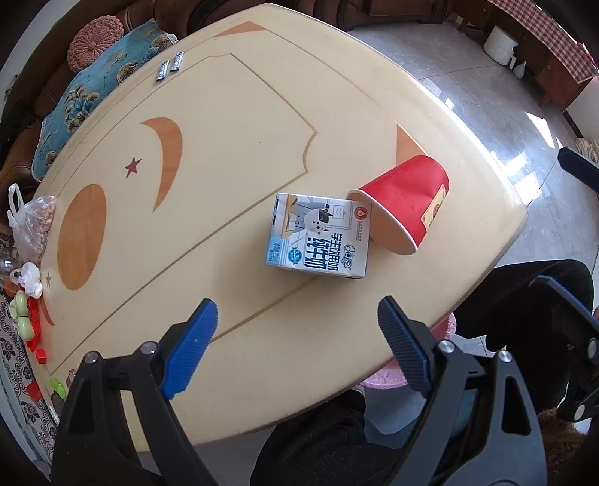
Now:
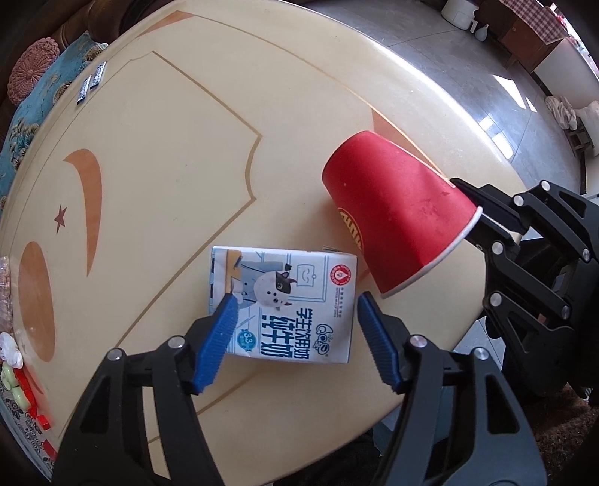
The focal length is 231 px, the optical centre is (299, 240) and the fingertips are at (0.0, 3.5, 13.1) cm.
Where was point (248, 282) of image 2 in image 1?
[300, 215]
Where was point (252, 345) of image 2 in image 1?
[298, 259]
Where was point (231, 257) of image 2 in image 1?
[290, 199]
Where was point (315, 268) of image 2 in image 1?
[345, 208]
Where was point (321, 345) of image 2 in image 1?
[347, 260]
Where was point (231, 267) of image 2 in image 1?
[290, 205]
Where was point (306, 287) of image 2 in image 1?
[338, 219]
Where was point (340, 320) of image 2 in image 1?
[359, 243]
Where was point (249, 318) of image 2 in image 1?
[299, 239]
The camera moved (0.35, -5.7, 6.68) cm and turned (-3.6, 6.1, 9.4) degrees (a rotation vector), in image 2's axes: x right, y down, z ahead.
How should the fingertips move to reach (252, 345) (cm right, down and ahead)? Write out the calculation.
Match in image 1: (298, 259)
Lens distortion: too large to triangulate
Depth by eye ≈ 11.9 cm
Right of the camera ≈ -2.7 cm
Down from the camera ≈ 6.0 cm
Offset = (right, down, depth) - fingertips = (-2.7, 6.0, 11.9) - (0.0, 3.5, 13.1) = (-2.7, 2.5, -1.2) cm
If I closed now, would that point be between the fingertips? no
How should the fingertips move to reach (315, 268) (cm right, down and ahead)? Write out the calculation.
Match in image 1: (345, 208)
Lens distortion: small
Without the rotation = (345, 208) rotated by (3.6, -6.1, -9.4) degrees = (313, 189)
Parallax in y = 189 - 268 = -79 px
Pixels from centre = 189 - 240 = -51 px
Depth = (focal length · move down - pixels from centre · move ahead) / parallax = (231 · (-5.7) - (-51) · 6.68) / (-79) = (-1316.7 - (-340.68)) / (-79) = -976.02 / (-79) = 12.4 cm
Right of the camera = (x - centre x) · depth / focal length = (315 - 299) · 12.4 / 231 = 0.9 cm
Down from the camera = (y - centre y) · depth / focal length = (268 - 240) · 12.4 / 231 = 1.5 cm
Offset = (right, down, depth) - fingertips = (0.9, 1.5, 12.4) - (0.0, 3.5, 13.1) = (0.9, -2.0, -0.7) cm
If I closed now, would that point be between the fingertips? no
